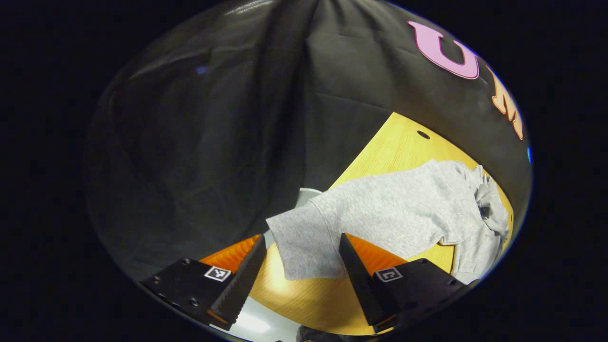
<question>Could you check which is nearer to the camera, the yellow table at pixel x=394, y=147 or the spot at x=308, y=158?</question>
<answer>The yellow table at pixel x=394, y=147</answer>
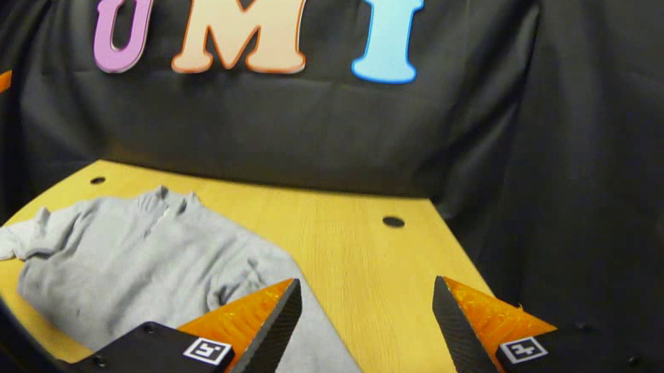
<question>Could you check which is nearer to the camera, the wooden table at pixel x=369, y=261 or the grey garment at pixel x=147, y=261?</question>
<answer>The grey garment</answer>
